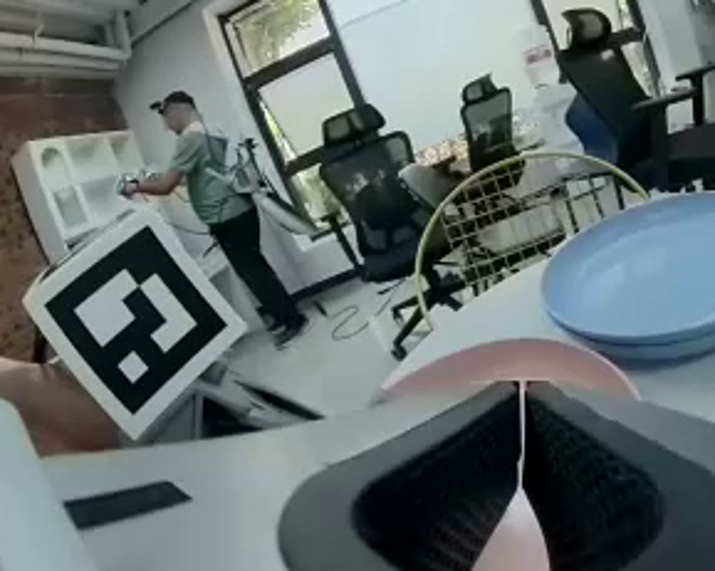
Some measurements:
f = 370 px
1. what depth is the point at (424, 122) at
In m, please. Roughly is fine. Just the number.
2.9
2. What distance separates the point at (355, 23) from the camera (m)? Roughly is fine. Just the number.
2.8
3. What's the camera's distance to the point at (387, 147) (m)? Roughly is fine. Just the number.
2.0
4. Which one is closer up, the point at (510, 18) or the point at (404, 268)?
point at (404, 268)
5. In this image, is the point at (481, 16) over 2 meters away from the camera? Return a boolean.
true
